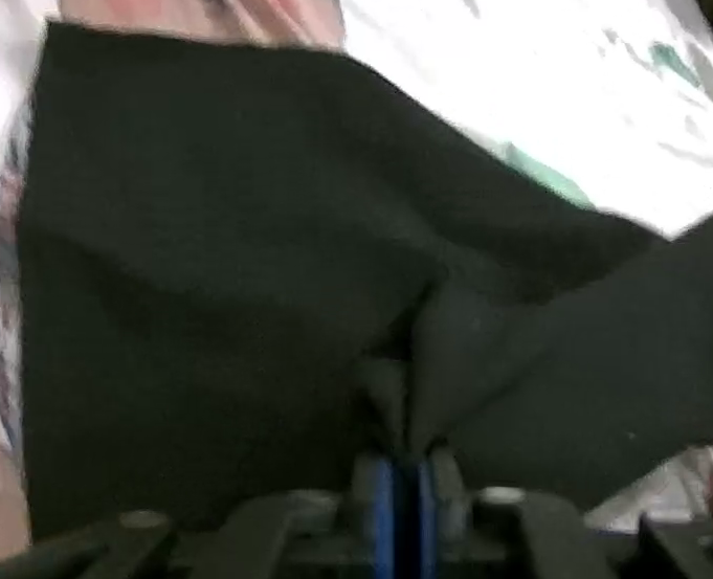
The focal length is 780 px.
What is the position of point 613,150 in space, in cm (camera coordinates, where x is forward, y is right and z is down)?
(51.6, 17.8, -9.7)

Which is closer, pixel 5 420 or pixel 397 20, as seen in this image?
pixel 5 420

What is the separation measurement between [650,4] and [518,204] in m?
0.299

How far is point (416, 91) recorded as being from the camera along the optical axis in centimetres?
48.8

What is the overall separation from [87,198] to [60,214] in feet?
0.053

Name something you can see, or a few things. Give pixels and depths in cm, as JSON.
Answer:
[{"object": "black knit garment", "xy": [235, 252], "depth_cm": 38.1}]

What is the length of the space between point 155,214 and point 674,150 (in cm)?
37.4

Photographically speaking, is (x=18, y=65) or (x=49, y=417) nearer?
(x=49, y=417)

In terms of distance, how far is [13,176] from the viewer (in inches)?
15.30

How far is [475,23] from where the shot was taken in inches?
21.00

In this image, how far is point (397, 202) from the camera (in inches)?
16.47

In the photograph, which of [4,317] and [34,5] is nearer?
[4,317]

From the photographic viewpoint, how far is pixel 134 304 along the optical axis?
36.6 centimetres

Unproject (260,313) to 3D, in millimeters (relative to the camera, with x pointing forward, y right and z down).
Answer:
(379, -47, 12)

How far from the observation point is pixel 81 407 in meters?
0.339

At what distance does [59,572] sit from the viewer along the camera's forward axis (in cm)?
8.1

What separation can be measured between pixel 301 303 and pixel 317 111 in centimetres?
11.5

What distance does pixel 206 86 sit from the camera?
41.9 cm
